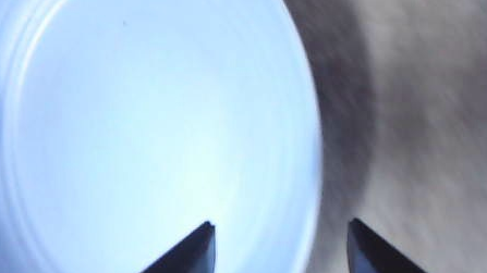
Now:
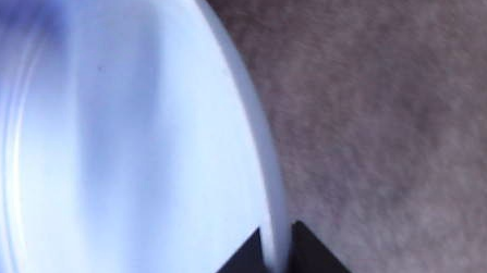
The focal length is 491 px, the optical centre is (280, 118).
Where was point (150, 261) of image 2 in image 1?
out of view
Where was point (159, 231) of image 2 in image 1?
out of view
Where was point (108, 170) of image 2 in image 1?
out of view
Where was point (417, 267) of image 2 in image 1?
out of view
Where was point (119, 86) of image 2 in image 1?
out of view
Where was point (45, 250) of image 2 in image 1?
out of view
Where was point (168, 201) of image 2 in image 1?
out of view
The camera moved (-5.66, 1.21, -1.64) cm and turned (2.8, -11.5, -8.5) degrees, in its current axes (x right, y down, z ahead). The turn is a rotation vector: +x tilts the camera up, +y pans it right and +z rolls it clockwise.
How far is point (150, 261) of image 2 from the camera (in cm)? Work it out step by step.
Match in image 1: out of view, so can't triangulate
Estimated depth ≈ 16.4 cm
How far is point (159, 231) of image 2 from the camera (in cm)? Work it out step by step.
Match in image 1: out of view, so can't triangulate
Estimated depth ≈ 16.1 cm
